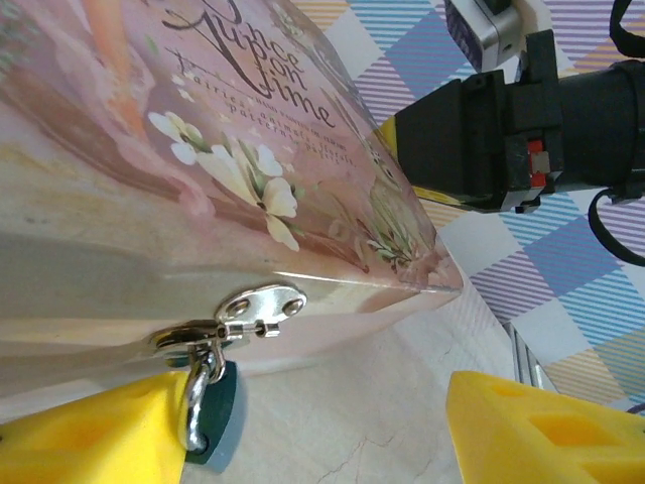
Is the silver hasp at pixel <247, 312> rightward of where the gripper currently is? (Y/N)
N
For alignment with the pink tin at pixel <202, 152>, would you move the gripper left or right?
Left
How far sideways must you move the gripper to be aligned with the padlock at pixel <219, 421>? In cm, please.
Left: 2.1 centimetres
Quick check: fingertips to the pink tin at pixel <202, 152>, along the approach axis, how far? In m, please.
0.005 metres
